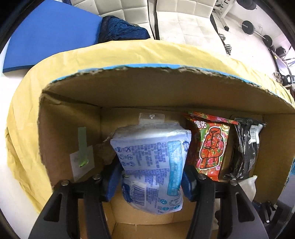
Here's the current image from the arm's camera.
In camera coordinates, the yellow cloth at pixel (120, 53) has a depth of 14.9 cm.
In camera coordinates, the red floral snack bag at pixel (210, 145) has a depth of 12.0 cm.
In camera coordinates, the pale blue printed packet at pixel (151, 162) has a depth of 8.3 cm.
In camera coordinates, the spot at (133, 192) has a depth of 8.9 cm.
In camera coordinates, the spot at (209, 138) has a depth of 11.9 cm.
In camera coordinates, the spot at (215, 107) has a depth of 12.0 cm.
